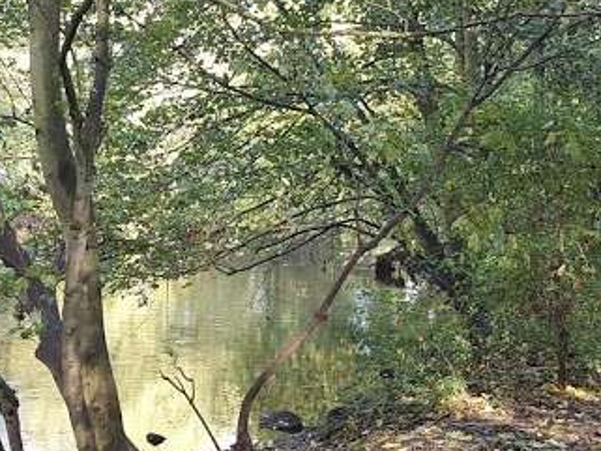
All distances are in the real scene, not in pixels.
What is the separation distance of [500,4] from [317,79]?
4.77 feet

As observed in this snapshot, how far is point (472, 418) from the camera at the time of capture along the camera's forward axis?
8.89 m

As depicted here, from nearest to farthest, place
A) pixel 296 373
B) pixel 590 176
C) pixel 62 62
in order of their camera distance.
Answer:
pixel 62 62
pixel 590 176
pixel 296 373

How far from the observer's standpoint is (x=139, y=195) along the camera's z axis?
953cm

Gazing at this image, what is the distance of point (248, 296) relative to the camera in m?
25.5

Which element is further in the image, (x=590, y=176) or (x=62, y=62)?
(x=590, y=176)

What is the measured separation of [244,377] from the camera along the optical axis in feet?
52.5

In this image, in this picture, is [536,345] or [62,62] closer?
[62,62]

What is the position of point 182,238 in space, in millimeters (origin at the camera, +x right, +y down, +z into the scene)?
(-1027, 113, 9495)

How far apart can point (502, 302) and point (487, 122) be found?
1627 millimetres

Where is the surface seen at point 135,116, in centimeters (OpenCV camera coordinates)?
(-166, -109, 1096)

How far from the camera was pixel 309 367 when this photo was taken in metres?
16.6

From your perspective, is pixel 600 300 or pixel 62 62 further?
pixel 600 300

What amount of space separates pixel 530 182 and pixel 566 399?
187 centimetres

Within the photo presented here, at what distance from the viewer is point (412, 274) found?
11.0m

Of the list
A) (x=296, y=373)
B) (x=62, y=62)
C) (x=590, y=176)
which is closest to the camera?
(x=62, y=62)

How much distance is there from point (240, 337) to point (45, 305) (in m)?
10.2

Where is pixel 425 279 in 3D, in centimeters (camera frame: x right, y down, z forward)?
(117, 52, 1086)

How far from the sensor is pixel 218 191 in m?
10.1

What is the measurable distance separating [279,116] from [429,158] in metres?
1.41

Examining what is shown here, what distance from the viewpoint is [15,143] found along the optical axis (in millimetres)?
11372

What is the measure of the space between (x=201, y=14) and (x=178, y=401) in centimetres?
863

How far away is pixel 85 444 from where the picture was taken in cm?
745
